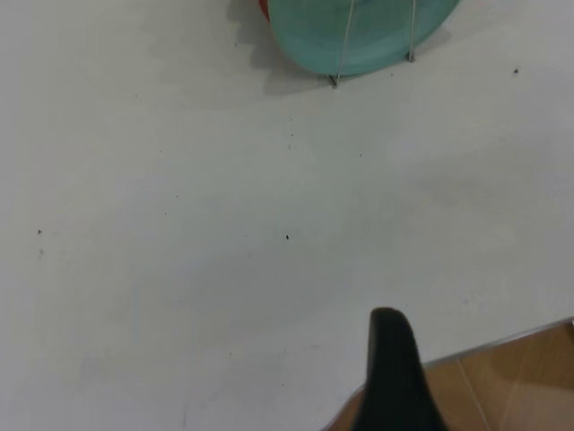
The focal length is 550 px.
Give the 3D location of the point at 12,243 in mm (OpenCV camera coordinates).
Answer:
(-242, 19, 478)

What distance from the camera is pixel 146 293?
0.451m

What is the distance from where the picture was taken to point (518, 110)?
1.714 feet

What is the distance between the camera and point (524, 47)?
559 millimetres

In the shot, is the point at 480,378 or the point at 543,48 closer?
the point at 480,378

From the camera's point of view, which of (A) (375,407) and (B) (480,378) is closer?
(A) (375,407)

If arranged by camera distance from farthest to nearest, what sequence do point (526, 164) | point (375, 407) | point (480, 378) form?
1. point (526, 164)
2. point (480, 378)
3. point (375, 407)

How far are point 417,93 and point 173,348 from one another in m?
0.328

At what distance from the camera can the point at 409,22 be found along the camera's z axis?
20.73 inches

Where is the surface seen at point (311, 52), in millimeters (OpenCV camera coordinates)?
(17, -157, 511)

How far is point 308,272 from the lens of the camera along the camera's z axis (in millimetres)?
452

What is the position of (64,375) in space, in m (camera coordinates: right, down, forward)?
(-0.175, 0.117, 0.423)

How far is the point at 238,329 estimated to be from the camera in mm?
433

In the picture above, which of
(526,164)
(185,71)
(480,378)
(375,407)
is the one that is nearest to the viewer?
(375,407)

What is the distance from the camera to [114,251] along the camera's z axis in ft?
1.541

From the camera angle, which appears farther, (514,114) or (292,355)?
(514,114)

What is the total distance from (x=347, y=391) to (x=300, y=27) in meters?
0.444

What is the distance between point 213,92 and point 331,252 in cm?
21.1

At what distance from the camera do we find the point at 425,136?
20.18 inches

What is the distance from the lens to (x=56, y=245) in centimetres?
47.5

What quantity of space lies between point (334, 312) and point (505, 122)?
247 mm

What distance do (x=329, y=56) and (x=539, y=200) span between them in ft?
0.752

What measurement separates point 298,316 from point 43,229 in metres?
0.237
